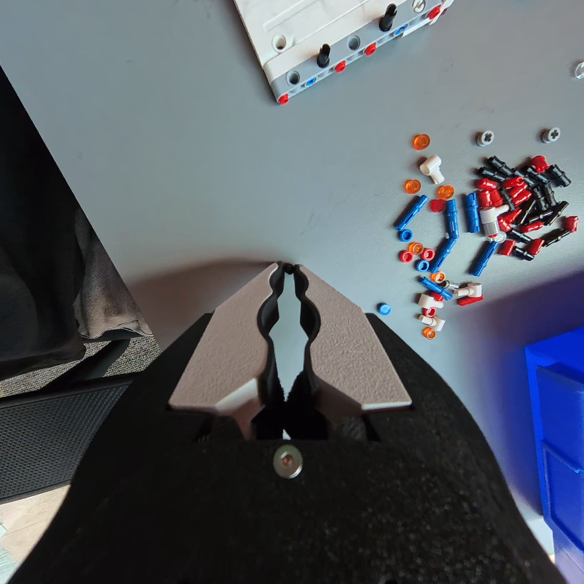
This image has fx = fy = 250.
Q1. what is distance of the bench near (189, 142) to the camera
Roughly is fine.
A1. 14 cm

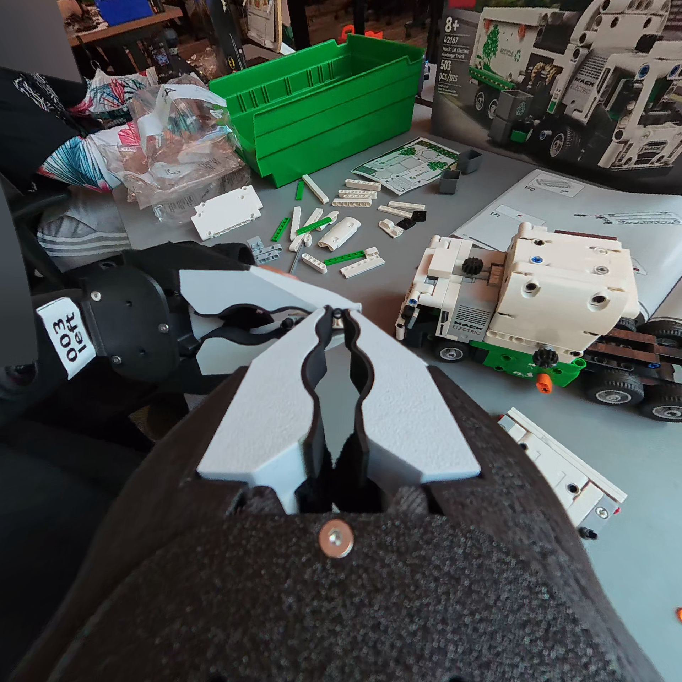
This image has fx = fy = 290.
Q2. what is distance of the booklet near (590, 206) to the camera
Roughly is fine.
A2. 33 cm

